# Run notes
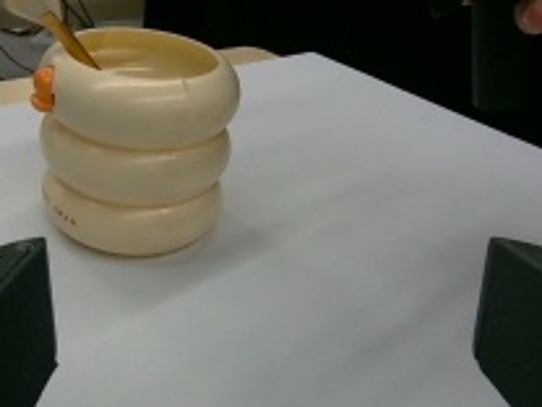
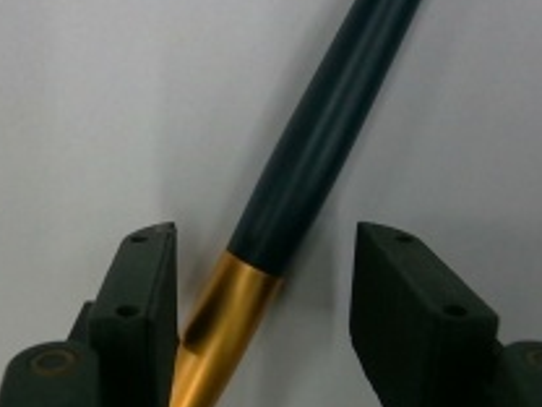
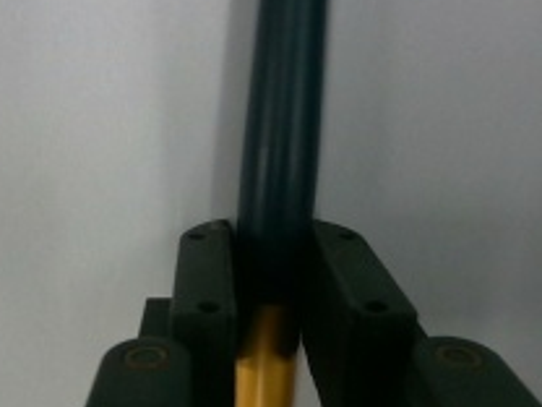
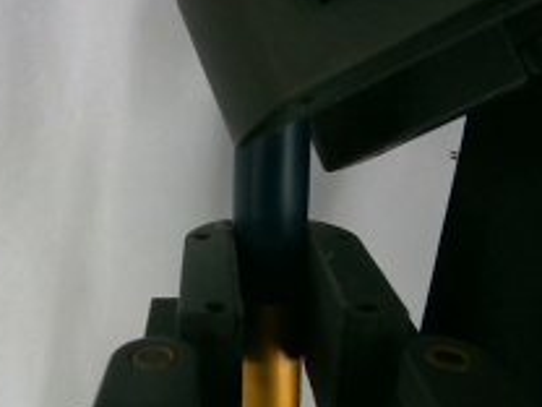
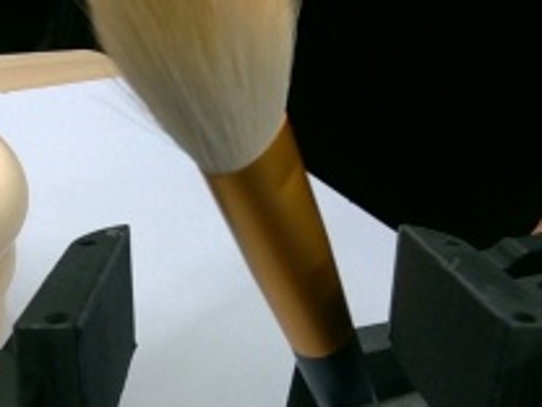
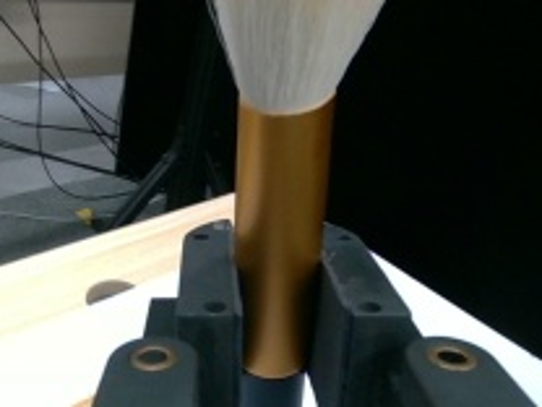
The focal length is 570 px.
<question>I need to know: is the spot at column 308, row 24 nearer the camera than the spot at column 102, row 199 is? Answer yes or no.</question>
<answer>Yes.</answer>
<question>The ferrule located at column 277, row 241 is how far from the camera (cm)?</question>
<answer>Approximately 8.8 centimetres.</answer>
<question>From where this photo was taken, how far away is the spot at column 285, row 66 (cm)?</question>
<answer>Approximately 7.8 centimetres.</answer>
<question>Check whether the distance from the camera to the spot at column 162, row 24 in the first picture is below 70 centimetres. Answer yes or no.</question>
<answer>No.</answer>
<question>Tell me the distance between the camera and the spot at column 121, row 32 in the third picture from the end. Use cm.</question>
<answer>Approximately 15.1 centimetres.</answer>
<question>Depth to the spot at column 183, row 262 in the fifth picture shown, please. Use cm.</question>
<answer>Approximately 36.4 centimetres.</answer>
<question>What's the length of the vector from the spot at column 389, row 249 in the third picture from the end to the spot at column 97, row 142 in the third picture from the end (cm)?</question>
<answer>Approximately 10.0 centimetres.</answer>
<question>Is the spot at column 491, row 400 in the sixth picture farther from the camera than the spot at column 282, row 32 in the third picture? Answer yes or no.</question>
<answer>No.</answer>
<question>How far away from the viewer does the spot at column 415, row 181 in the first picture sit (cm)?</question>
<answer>Approximately 44.7 centimetres.</answer>
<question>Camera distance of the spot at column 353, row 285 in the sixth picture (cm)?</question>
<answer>Approximately 8.5 centimetres.</answer>
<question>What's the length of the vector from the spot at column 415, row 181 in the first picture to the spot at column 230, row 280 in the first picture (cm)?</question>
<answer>Approximately 20.5 centimetres.</answer>
